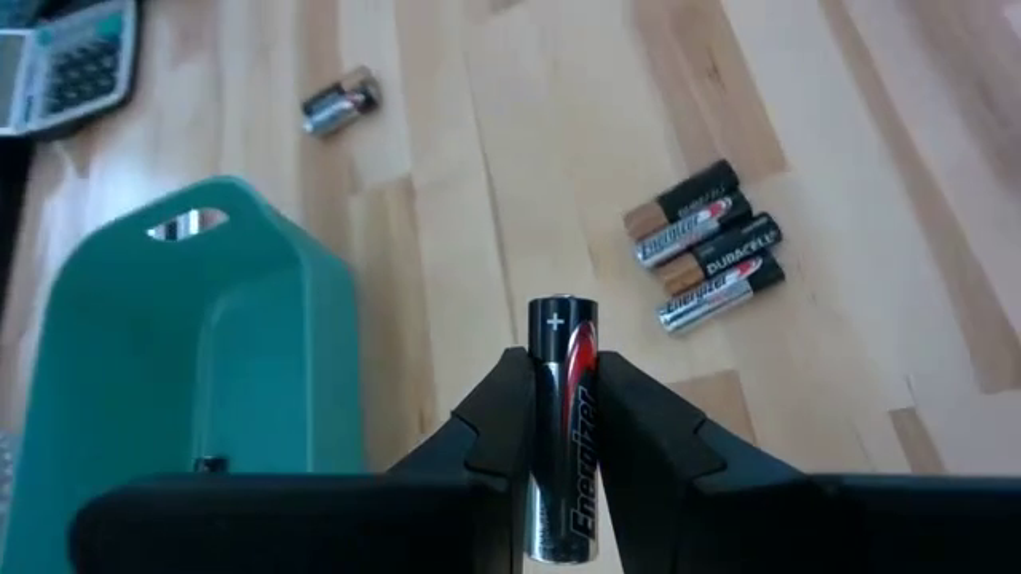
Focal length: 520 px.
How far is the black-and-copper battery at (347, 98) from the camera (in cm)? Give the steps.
Actual span ≈ 5.3 cm
Opposite edges: (304, 122), (377, 82)
Span in the image = sqrt((377 - 304)^2 + (122 - 82)^2) = 83 px
Distance from the camera = focal length * actual span / span in the image = 520 * 5.3 / 83 = 33.2 cm
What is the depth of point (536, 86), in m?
0.276
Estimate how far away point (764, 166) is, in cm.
21.8
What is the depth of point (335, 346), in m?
0.242
